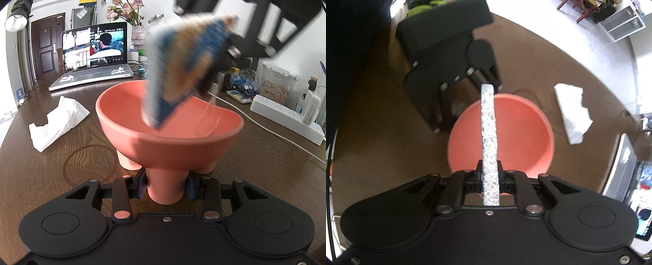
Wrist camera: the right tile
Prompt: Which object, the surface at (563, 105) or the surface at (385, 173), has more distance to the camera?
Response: The surface at (563, 105).

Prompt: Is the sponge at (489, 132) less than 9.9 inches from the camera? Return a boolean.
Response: True

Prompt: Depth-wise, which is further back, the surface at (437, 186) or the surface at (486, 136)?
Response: The surface at (486, 136).

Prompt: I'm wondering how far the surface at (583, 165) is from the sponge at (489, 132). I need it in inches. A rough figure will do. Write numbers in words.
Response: Fifteen inches.

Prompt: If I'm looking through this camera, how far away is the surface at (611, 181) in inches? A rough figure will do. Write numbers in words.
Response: Sixteen inches.

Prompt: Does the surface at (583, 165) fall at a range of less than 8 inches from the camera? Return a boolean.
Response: False

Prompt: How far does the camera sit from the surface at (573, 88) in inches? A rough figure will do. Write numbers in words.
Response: Fifteen inches.

